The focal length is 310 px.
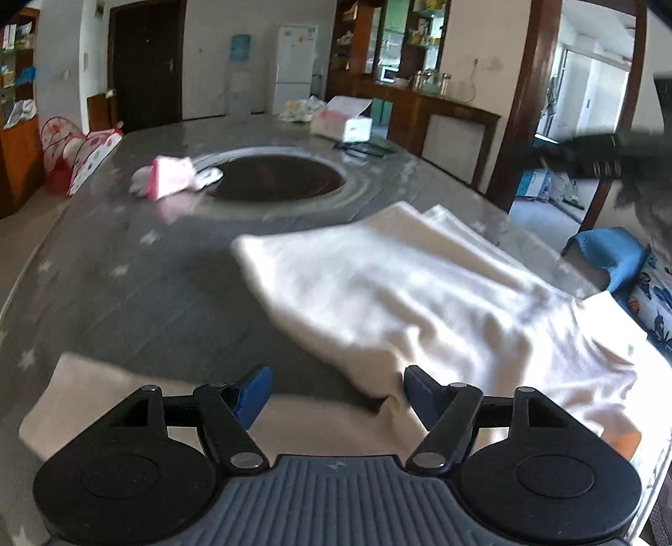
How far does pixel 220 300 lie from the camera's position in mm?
228

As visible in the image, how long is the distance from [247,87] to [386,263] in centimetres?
422.7

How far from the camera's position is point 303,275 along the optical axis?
0.251 meters

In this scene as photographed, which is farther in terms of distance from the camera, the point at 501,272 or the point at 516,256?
the point at 516,256

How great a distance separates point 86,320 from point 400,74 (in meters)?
3.297

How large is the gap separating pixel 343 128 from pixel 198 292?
529 millimetres

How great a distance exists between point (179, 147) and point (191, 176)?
27.7 cm

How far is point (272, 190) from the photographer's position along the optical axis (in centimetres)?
39.7

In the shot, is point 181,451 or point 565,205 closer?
point 181,451

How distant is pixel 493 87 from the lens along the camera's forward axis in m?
1.656

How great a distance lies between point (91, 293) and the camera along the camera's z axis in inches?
8.36

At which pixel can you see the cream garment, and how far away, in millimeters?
[420, 294], 252 millimeters

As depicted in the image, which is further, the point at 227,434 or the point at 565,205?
the point at 565,205

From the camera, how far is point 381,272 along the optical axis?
268 mm

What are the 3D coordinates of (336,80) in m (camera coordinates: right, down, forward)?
(-0.034, -2.946, 3.550)

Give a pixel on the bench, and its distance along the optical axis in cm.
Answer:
[126,303], 21.2 cm

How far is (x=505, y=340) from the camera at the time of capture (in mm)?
219

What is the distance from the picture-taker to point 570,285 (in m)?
0.311

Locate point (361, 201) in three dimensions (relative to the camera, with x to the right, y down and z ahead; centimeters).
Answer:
(3.0, -12.2, 39.2)
